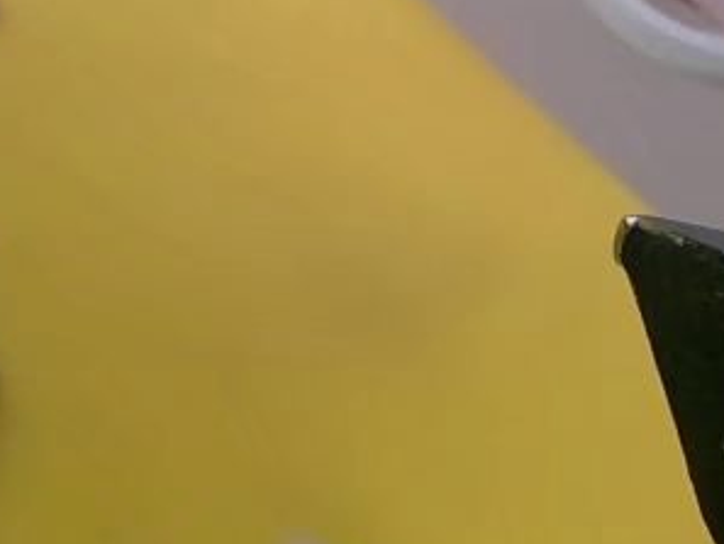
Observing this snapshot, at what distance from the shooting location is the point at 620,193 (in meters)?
0.396

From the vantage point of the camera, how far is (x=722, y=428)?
91 millimetres

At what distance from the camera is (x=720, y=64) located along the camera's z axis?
21.56 inches

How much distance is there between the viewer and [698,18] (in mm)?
580

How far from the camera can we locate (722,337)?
3.57 inches

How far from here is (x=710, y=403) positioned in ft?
0.305
